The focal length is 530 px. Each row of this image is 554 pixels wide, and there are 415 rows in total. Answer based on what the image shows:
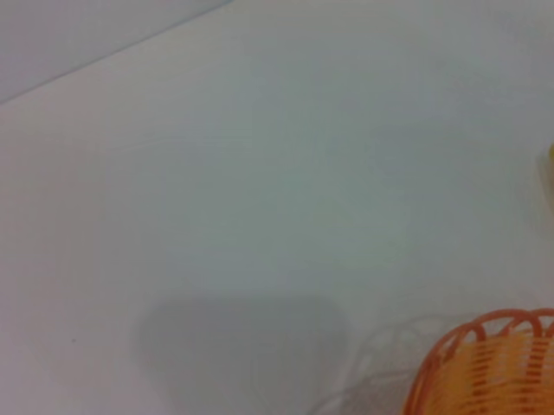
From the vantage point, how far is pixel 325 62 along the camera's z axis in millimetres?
436

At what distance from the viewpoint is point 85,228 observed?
30.0cm

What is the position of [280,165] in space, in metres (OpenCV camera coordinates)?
(0.006, -0.030, 0.354)

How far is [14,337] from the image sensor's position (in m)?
0.255

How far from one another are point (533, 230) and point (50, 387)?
300 mm

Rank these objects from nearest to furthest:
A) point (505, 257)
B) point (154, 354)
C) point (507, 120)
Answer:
1. point (154, 354)
2. point (505, 257)
3. point (507, 120)

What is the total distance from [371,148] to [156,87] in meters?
0.162

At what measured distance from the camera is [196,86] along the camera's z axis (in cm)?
39.4

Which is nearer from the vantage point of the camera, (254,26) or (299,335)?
(299,335)

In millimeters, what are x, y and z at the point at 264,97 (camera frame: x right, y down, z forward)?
(-5, -85, 397)

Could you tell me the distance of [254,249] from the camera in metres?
0.308

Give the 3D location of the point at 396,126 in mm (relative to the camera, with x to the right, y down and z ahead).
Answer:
(94, -63, 397)

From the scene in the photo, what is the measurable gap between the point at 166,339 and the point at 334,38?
0.309 metres

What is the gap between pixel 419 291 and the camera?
0.306 m

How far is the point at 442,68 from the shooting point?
0.454 meters

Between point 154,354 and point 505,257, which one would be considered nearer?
point 154,354

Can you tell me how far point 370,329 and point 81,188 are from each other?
0.187 meters

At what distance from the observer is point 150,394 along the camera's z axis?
248 mm

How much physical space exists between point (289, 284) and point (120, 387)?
10.3 centimetres

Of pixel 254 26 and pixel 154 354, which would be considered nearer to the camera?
pixel 154 354

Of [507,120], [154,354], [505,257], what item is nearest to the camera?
[154,354]

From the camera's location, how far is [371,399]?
262 millimetres

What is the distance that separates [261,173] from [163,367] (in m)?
0.143
